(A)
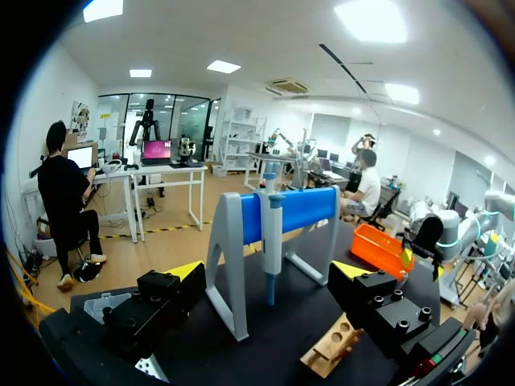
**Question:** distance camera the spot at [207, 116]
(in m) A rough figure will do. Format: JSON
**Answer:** {"value_m": 5.0}

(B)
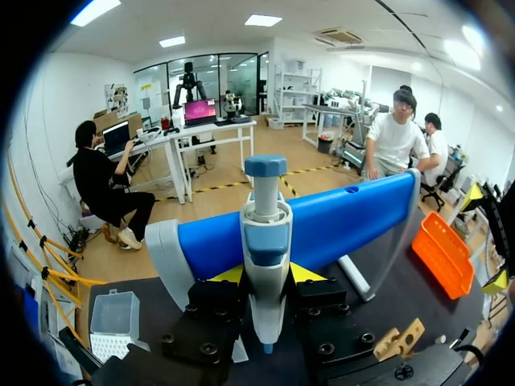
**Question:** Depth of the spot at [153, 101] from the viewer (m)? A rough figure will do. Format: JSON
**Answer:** {"value_m": 3.7}

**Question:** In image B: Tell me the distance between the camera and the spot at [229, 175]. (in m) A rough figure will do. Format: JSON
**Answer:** {"value_m": 2.2}

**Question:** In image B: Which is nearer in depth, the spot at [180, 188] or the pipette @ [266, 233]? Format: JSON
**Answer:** {"value": "pipette @ [266, 233]"}

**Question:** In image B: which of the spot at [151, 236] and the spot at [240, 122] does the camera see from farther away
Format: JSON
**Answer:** {"value": "spot at [240, 122]"}

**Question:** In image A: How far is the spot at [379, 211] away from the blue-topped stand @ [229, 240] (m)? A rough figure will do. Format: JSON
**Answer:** {"value_m": 2.8}

